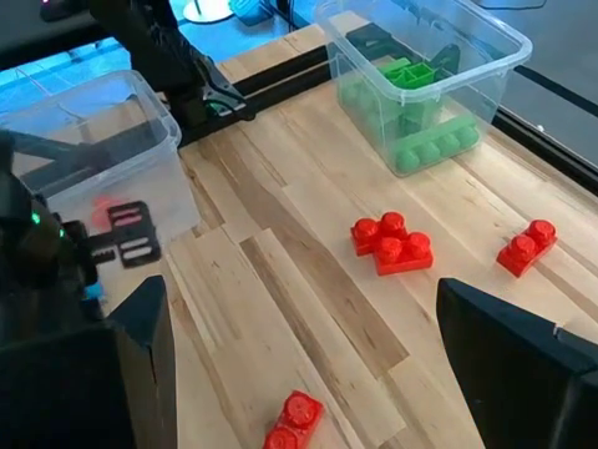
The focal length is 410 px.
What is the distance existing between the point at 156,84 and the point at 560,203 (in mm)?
550

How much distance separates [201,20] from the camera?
8.639 ft

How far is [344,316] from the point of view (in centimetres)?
44.0

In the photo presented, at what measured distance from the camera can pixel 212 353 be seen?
1.427ft

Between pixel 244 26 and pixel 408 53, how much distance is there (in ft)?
7.165

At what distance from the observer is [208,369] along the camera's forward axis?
0.424 m

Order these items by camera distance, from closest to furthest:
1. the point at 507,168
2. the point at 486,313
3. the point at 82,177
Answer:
the point at 486,313 < the point at 507,168 < the point at 82,177

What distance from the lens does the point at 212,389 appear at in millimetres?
411

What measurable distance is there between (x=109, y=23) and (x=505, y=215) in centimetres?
50.8

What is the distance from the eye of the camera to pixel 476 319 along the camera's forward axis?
0.083m

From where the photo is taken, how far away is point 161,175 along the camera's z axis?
45.8cm

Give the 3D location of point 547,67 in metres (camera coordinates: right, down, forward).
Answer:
(1.267, -0.797, 1.990)

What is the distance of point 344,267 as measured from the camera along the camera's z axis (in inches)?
18.75

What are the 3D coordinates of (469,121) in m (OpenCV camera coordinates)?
(0.219, -0.132, 0.509)

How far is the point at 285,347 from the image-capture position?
0.428 m

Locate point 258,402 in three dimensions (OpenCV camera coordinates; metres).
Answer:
(-0.039, 0.175, 0.398)

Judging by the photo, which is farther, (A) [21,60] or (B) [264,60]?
(A) [21,60]

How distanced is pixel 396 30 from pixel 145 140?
0.449 metres

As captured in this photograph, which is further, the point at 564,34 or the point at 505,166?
the point at 564,34

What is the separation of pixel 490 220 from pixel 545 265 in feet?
0.264

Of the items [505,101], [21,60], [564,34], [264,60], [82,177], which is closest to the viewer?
[82,177]

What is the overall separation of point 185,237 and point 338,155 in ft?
0.800
